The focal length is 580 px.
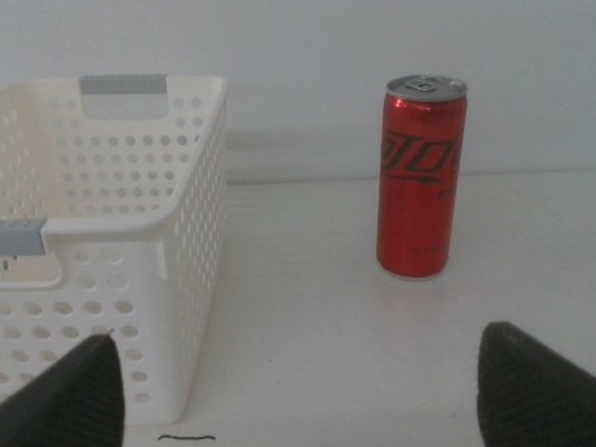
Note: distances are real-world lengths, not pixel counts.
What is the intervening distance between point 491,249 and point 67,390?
0.469 metres

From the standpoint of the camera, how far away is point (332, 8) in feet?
1.830

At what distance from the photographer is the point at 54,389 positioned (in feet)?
0.302

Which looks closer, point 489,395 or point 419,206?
point 489,395

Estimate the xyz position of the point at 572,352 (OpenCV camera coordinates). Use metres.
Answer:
(0.181, 0.085, 0.394)

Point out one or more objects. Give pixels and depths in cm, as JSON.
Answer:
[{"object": "slim red can", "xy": [422, 176], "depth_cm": 41.0}, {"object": "white perforated dustbin", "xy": [179, 247], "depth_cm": 30.6}]

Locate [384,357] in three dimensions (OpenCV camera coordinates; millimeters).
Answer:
(58, 90, 396)

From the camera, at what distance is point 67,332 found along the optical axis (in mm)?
298

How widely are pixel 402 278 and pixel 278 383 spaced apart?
153 mm

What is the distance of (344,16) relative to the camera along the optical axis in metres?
0.563

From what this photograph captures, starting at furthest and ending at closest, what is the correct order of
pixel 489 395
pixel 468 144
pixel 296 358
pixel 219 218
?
pixel 468 144 → pixel 219 218 → pixel 296 358 → pixel 489 395

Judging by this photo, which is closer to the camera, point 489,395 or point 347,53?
point 489,395

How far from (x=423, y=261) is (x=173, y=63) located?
0.308m

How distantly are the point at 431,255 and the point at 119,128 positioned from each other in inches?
10.94

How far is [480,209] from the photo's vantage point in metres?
0.583

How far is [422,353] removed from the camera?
0.398 m

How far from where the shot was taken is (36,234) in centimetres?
25.1

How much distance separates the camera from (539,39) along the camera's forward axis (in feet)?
1.946
